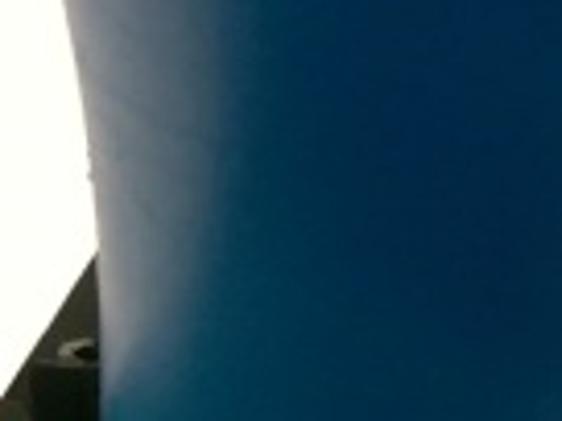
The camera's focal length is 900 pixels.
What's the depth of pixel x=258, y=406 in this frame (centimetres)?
5.7 cm
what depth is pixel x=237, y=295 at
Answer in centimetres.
5.4 cm
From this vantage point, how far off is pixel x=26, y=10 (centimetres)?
34.2 cm
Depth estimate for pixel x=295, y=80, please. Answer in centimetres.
4.6 cm
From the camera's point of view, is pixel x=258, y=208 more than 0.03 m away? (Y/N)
Y
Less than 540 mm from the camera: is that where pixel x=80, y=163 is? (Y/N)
Y
